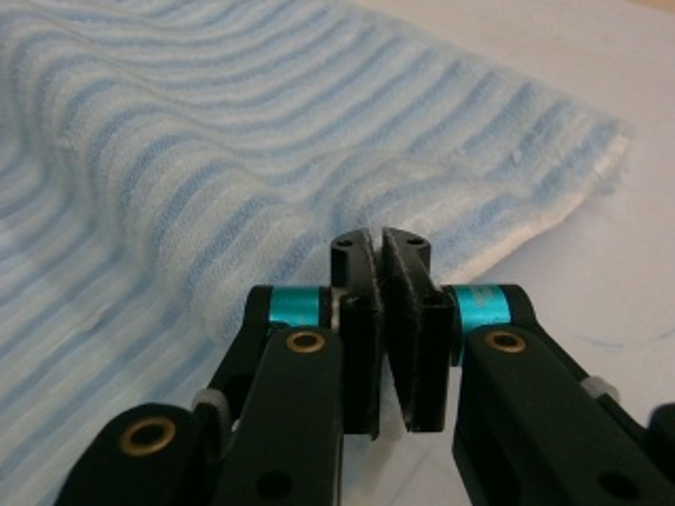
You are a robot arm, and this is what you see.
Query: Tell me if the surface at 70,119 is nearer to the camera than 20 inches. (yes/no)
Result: yes
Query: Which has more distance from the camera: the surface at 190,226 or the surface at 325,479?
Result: surface at 190,226
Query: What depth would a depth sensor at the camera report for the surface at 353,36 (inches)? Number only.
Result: 9.2
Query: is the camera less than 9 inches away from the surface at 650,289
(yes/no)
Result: yes
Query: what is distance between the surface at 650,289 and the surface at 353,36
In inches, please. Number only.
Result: 6.9
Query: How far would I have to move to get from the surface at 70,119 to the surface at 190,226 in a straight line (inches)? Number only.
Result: 3.2
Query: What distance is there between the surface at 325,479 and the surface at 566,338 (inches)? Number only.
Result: 5.0
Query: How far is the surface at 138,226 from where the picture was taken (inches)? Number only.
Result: 6.4
